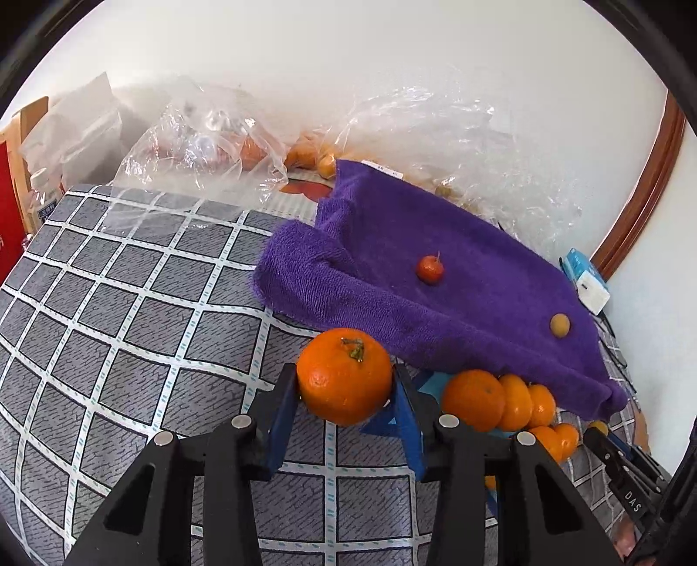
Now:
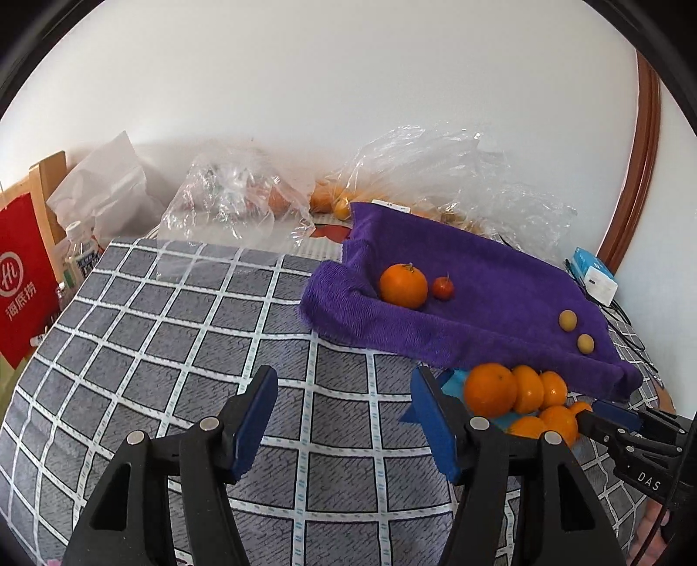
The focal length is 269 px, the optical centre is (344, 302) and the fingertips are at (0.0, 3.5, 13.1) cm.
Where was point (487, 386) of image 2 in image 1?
[472, 398]
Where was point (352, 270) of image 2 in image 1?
[324, 234]
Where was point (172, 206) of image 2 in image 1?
[135, 149]
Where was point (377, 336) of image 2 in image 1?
[345, 321]
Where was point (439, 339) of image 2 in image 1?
[419, 332]
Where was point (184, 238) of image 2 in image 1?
[141, 185]
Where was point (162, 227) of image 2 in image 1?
[120, 173]
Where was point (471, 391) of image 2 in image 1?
[452, 398]
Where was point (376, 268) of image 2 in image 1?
[355, 236]
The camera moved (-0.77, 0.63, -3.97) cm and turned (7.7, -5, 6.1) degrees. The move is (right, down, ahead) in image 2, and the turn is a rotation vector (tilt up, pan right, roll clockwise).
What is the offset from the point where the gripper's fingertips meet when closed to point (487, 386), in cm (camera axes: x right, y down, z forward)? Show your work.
In image 1: (472, 398)
Lens distortion: large, but it mostly cancels out here
Without the rotation = (472, 398) rotated by (-7.7, 5, -6.1) degrees = (524, 430)
Parallax in y = 430 - 386 = 44 px
Pixels from centre = 430 - 302 = 128 px
Depth = (focal length · move down - pixels from centre · move ahead) / parallax = (269 · 0.63 - 128 · (-3.97)) / 44 = (169.47 - (-508.16)) / 44 = 677.63 / 44 = 15.4 cm
Right of the camera ≈ 9.5 cm
Down from the camera ≈ 5.6 cm
From the fingertips = (right, down, depth) - fingertips = (9.5, 5.6, 15.4) - (0.0, 3.5, 13.1) = (9.5, 2.1, 2.3) cm
If I closed now, would that point be between the fingertips? no
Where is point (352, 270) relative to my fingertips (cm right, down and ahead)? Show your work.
In image 1: (324, 234)
Lens distortion: small
Without the rotation = (324, 234) rotated by (-7.7, 5, -6.1) degrees = (343, 273)
Parallax in x = 343 - 352 = -9 px, too small to triangulate
Estimated depth ≈ 19.6 cm
Right of the camera = (x - centre x) · depth / focal length = (352 - 344) · 19.6 / 269 = 0.6 cm
Down from the camera = (y - centre y) · depth / focal length = (270 - 302) · 19.6 / 269 = -2.3 cm
From the fingertips = (right, down, depth) - fingertips = (0.6, -2.3, 19.6) - (0.0, 3.5, 13.1) = (0.6, -5.8, 6.5) cm
If I closed now, would that point be between the fingertips? no
